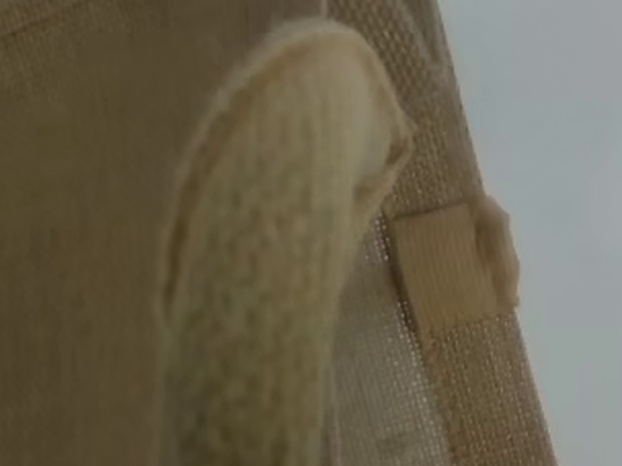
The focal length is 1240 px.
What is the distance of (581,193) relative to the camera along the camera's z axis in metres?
0.421

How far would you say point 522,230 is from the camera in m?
0.413

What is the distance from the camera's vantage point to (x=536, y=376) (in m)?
0.399

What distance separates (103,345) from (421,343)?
0.099 m

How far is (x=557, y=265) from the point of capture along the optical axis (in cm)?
41.2

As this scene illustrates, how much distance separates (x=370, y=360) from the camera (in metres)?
0.386

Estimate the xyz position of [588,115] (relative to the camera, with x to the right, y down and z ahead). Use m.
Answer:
(0.091, -0.038, 0.429)

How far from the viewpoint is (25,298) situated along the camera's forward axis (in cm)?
38.6

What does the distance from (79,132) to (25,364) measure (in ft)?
0.246

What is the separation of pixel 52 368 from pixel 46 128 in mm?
77

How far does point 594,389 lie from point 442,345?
0.052m

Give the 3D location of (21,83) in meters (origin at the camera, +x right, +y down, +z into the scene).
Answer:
(-0.093, -0.048, 0.398)

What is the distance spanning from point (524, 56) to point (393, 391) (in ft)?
0.411

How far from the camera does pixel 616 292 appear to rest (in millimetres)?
414

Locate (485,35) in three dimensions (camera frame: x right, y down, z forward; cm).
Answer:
(5.8, -6.5, 43.2)

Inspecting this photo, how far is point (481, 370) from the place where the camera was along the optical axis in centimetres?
39.4

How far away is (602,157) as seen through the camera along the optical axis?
0.426 metres

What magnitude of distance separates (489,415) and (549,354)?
30 millimetres
